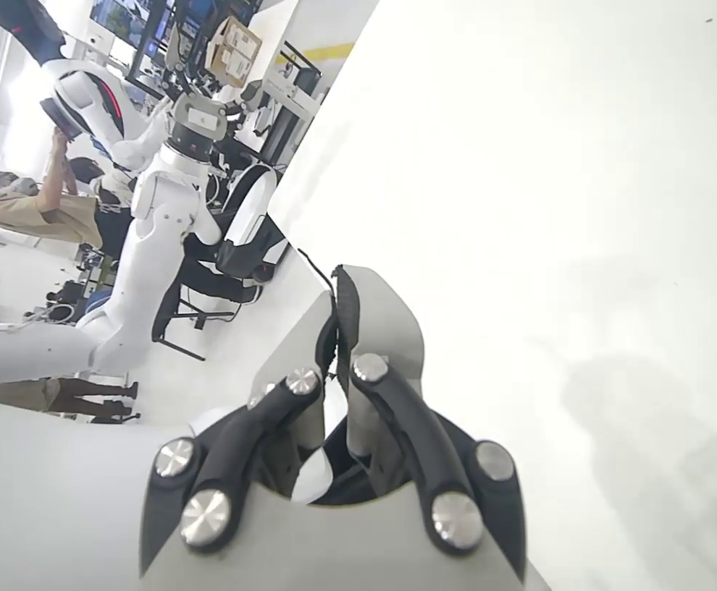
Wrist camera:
For pixel x=128, y=533 and pixel x=105, y=116, whose distance to the camera is larger? Reply in plain English.
Pixel x=105, y=116 is further.
For pixel x=659, y=173 and pixel x=112, y=492, whose distance to the camera is larger? Reply in plain English.
Pixel x=112, y=492 is further.
For pixel x=254, y=269 and pixel x=395, y=146, whose distance to the camera is larger? Reply in plain English.
Pixel x=254, y=269 is further.
Say how far pixel x=112, y=492 is from pixel x=659, y=173. Reply in plain English.
Looks like 0.536 m.
How far is pixel x=539, y=500 from where the picture was taken? Reply in plain English.
Depth: 0.226 m.
Estimate the real-world distance between pixel x=105, y=116 and pixel x=128, y=533. Reply in plain English.
That's roughly 1.622 m.
how far pixel x=395, y=146 from pixel x=254, y=269
Reply in plain English.
About 1.736 m, straight-line.
